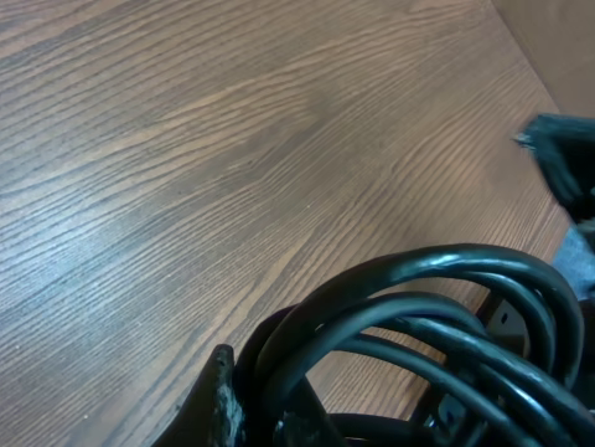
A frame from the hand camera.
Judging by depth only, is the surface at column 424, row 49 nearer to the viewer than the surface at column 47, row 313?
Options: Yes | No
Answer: No
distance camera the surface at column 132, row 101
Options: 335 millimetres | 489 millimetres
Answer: 335 millimetres
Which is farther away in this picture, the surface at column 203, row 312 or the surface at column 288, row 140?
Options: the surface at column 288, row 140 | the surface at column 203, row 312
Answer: the surface at column 288, row 140
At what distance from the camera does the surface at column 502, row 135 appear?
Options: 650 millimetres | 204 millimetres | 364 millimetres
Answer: 650 millimetres
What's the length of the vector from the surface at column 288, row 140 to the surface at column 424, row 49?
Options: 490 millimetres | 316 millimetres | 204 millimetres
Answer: 316 millimetres
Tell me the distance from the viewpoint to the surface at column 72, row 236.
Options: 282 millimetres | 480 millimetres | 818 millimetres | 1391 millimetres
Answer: 282 millimetres
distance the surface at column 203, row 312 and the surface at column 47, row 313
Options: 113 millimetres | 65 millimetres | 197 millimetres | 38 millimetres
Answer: 113 millimetres
